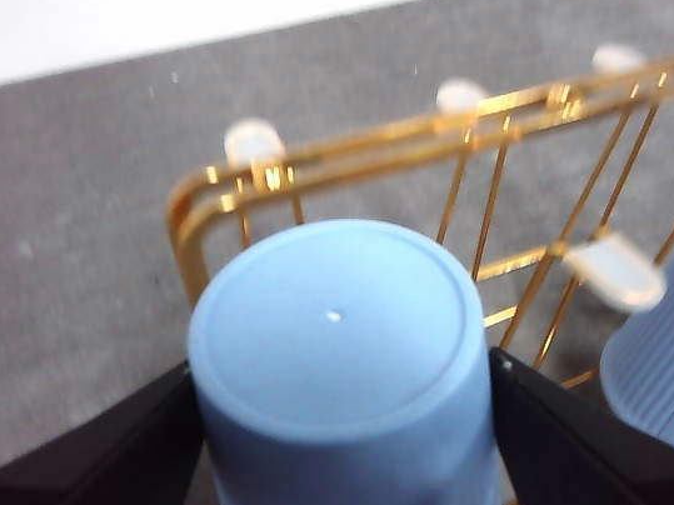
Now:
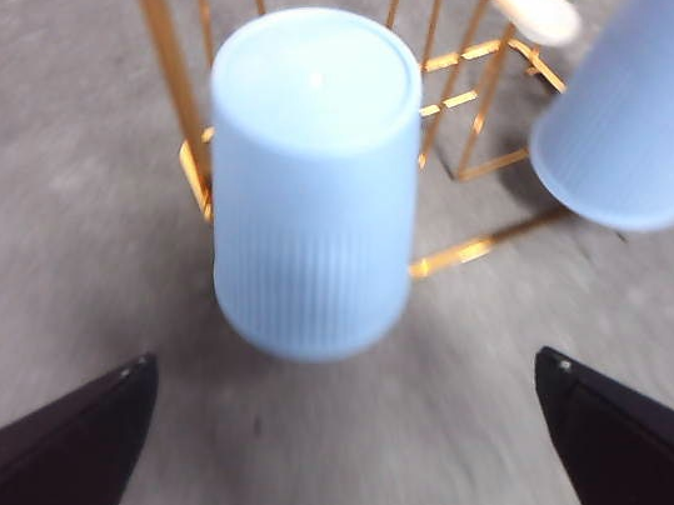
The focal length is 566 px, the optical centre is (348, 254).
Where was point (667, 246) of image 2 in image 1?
out of view
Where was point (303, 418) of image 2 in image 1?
out of view
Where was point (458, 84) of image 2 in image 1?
[505, 297]
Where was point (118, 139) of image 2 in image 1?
[146, 364]
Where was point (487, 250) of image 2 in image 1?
hidden
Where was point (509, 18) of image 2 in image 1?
[581, 278]
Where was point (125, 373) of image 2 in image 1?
on the gripper
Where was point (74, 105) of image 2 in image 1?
[105, 328]
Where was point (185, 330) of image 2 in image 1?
out of view
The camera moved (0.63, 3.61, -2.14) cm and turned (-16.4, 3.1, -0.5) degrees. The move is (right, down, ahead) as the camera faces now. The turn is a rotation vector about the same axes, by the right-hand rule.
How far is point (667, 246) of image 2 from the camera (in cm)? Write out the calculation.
Match in image 1: out of view, so can't triangulate
Estimated depth: about 31.2 cm
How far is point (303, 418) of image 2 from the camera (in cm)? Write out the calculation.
Match in image 1: out of view, so can't triangulate
Estimated depth: about 25.9 cm
